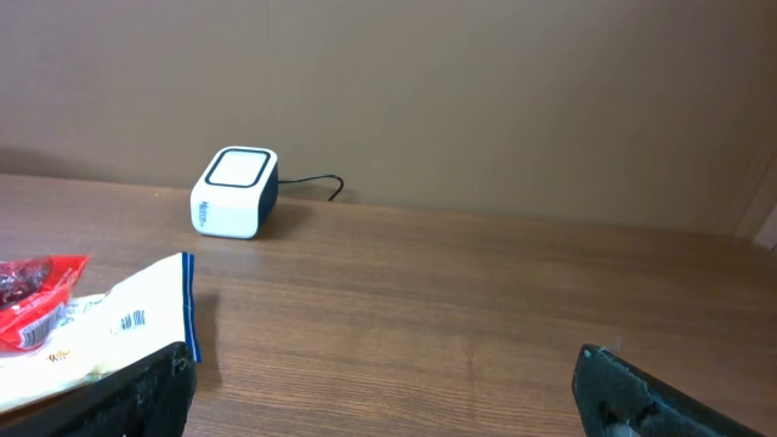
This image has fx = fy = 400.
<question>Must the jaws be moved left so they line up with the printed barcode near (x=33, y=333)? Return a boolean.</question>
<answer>true</answer>
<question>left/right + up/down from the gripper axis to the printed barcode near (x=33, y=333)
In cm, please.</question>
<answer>left by 25.0 and down by 11.9</answer>
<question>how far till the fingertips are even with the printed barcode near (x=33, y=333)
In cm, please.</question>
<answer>14.4</answer>
